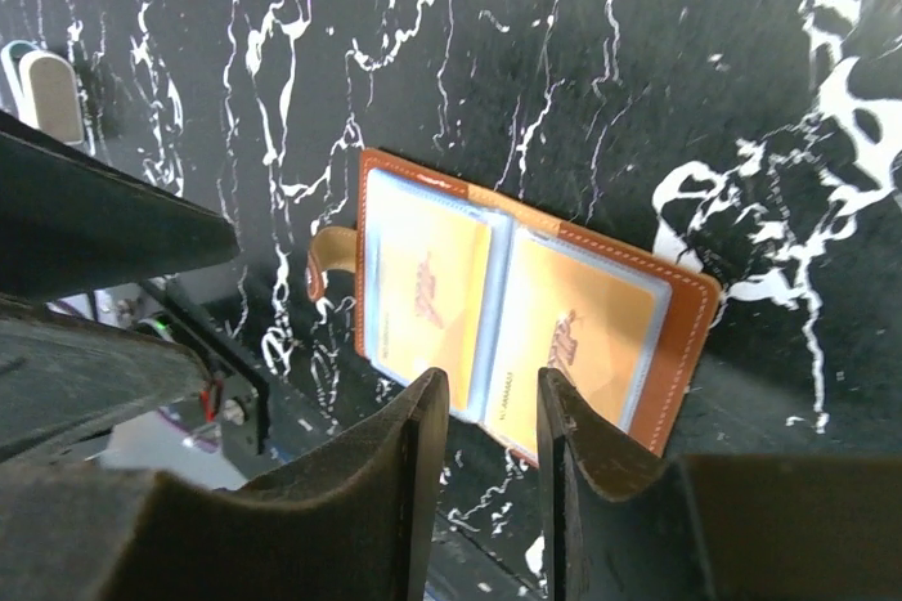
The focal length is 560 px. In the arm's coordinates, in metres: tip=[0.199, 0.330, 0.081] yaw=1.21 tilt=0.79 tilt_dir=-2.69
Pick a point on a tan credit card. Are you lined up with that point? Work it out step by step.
Tan credit card: pixel (583, 312)
Going straight down, the gripper lands at: (590, 319)
Gap right in the image ≈ -0.003 m
Gap up in the image ≈ 0.002 m
Image right, in the arm's axes = (cos(yaw), sin(yaw)) = (cos(1.21), sin(1.21)) = (0.353, 0.936)
Image up, in the arm's axes = (-sin(yaw), cos(yaw)) = (-0.936, 0.353)
Move = gap right * image right + gap up * image up = -0.003 * (0.353, 0.936) + 0.002 * (-0.936, 0.353) = (-0.003, -0.002) m
New position = tip + move = (0.199, 0.330) + (-0.003, -0.002) = (0.196, 0.328) m
Length of the move = sqrt((-0.003)^2 + (-0.002)^2) = 0.004 m
Lined up (within 0.02 m)? 0.004 < 0.02, so yes
